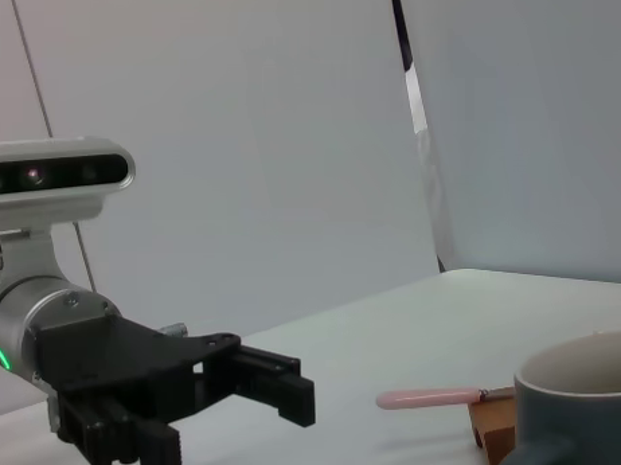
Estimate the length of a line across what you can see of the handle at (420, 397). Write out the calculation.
Actual size ≈ 6.3 cm
Edges: (376, 401), (480, 393)
Size in pixels = √((480 - 376)² + (401 - 393)²) = 104 px
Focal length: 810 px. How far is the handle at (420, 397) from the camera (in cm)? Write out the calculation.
Depth = focal length · actual size / size in pixels = 810 · 6.3 / 104 = 49.1 cm
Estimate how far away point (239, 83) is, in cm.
90.6
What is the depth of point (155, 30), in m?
0.865
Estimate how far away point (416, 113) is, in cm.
101.4
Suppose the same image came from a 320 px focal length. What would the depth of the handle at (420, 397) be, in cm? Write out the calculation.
Depth = focal length · actual size / size in pixels = 320 · 6.3 / 104 = 19.4 cm
